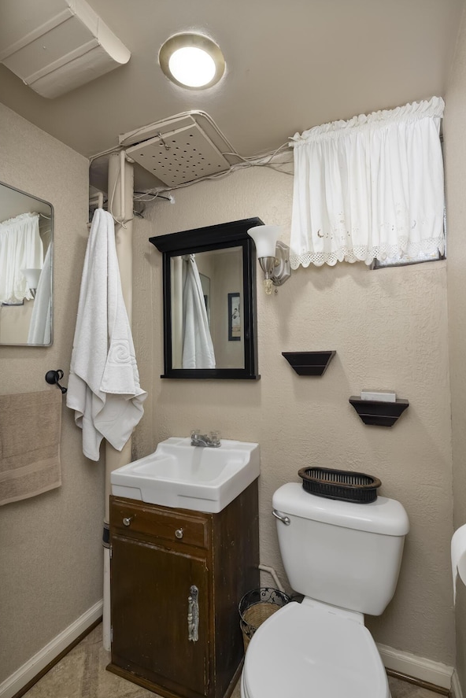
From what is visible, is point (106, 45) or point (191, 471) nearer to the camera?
point (106, 45)

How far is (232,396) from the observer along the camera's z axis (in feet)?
6.07

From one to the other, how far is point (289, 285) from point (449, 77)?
948 mm

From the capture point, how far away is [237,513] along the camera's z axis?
59.2 inches

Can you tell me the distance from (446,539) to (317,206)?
4.92ft

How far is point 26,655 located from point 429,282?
227 cm

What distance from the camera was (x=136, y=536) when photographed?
1.46 m

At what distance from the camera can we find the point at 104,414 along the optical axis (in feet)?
5.47

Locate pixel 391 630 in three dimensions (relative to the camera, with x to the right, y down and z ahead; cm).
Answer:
(68, 120, 150)

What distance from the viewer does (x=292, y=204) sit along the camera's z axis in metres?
1.72

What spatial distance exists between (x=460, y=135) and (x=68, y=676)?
2.55m

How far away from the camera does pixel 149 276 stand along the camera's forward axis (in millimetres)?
2103

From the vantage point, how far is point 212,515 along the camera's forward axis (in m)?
1.33

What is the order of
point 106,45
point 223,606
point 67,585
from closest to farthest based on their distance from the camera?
point 106,45 → point 223,606 → point 67,585

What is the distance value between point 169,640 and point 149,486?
0.59 metres

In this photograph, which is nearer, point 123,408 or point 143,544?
point 143,544

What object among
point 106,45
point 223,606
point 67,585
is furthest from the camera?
point 67,585

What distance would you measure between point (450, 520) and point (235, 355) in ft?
3.80

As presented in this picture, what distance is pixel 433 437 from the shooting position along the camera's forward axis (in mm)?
1453

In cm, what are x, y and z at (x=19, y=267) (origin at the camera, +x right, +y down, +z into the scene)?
(-88, -33, 149)

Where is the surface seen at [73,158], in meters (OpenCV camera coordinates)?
(-0.78, -0.93, 1.77)

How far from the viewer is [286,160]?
177cm

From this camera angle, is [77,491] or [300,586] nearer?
[300,586]
